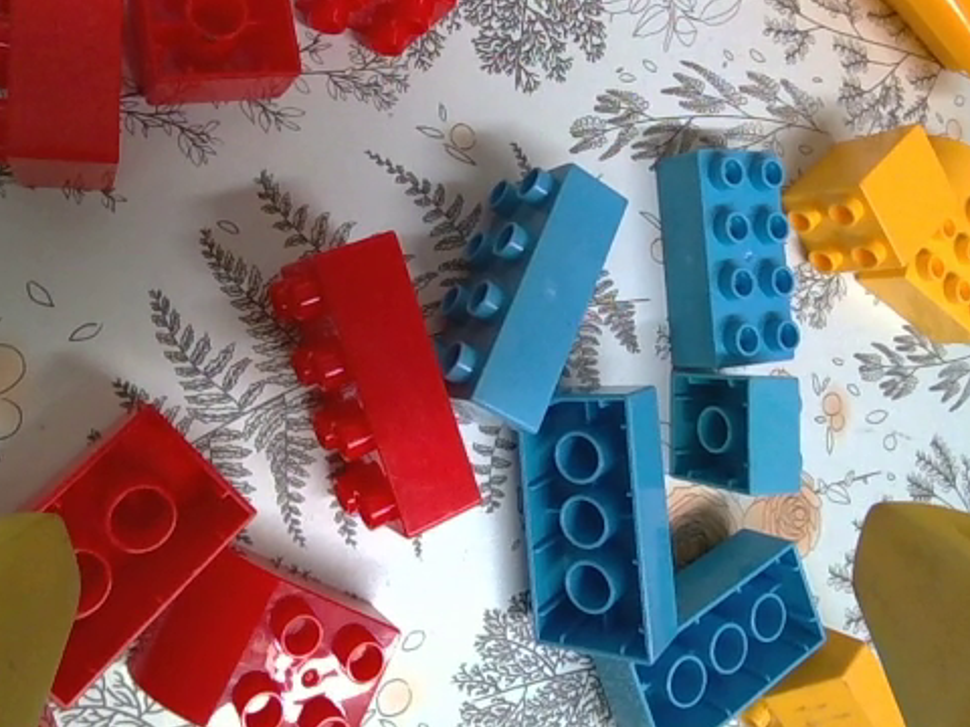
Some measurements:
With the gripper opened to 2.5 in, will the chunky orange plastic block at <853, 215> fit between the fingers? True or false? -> true
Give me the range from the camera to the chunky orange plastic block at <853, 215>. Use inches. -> 9.5 in
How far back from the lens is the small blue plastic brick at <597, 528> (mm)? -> 199 mm
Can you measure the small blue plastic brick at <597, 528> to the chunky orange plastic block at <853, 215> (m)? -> 0.126 m
